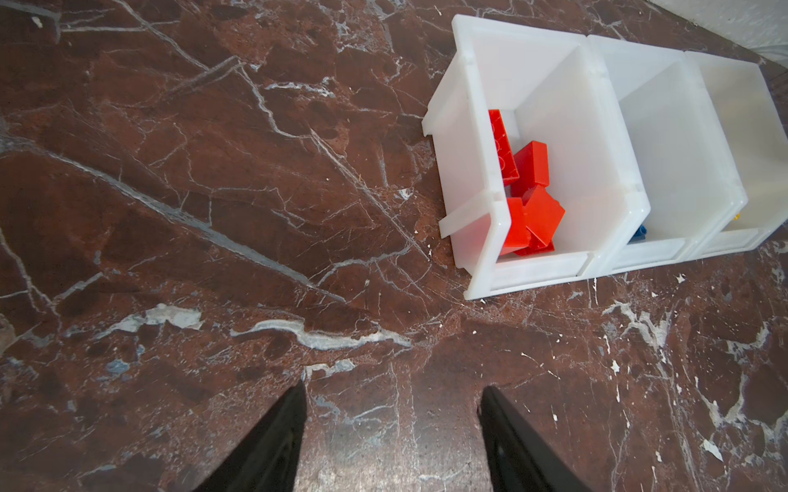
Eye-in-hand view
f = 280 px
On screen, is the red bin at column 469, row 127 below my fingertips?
no

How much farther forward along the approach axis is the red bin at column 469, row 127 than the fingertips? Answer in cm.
13.6

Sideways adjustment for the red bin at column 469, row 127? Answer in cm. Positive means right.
5.3

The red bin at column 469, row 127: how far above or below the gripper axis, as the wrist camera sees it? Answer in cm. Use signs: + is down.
-7.0

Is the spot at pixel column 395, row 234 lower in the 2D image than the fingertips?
no

